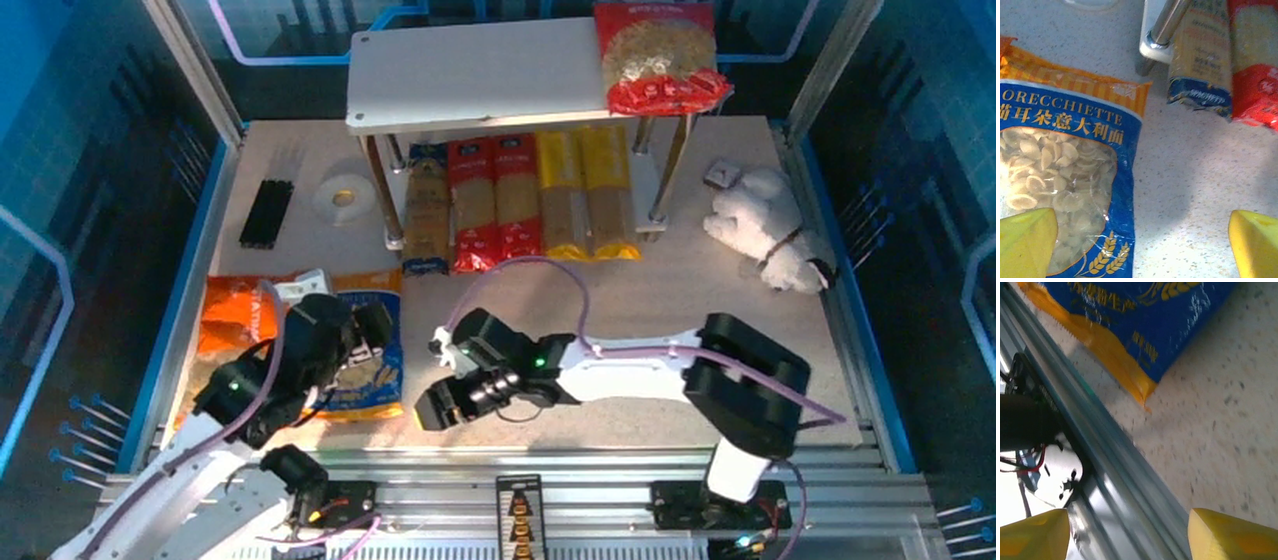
TCP to the grey metal rail located at (1111, 459) along tool axis: 108 mm
hand lateral shift for the grey metal rail located at (1111, 459): Left: 13 mm
